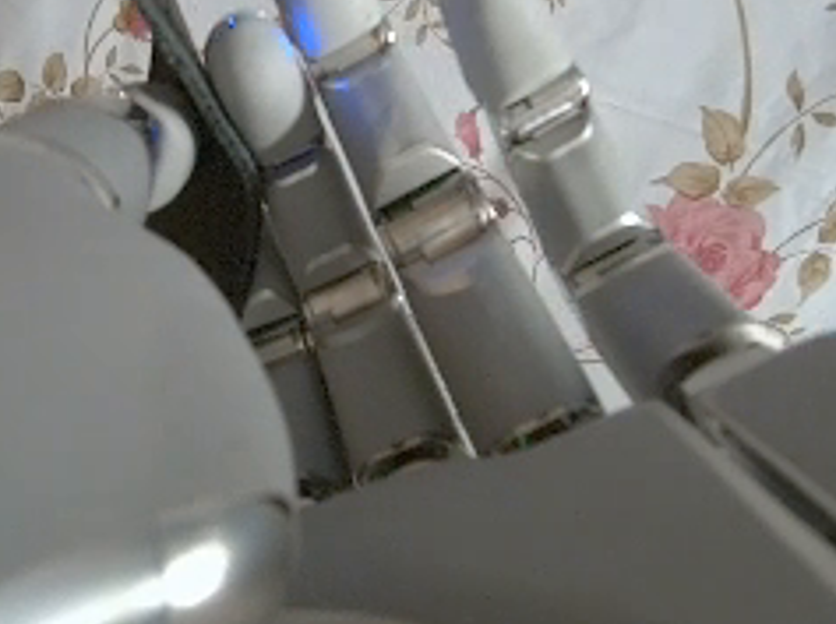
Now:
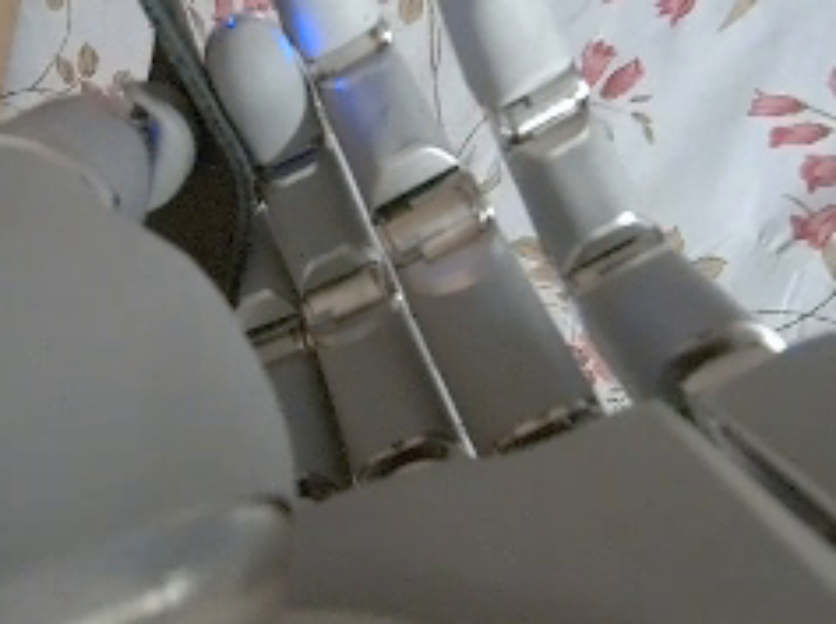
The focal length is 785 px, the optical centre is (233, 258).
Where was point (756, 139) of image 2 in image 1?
hidden
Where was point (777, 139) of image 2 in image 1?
hidden
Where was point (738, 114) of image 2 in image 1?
hidden
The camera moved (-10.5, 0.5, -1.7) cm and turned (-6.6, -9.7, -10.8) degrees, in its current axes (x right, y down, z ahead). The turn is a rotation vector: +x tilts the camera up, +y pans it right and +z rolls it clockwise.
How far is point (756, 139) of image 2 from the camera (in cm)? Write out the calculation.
Match in image 1: hidden, so can't triangulate
Depth ~ 43.2 cm
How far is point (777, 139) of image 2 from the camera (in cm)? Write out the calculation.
Match in image 1: hidden, so can't triangulate
Depth ~ 42.8 cm
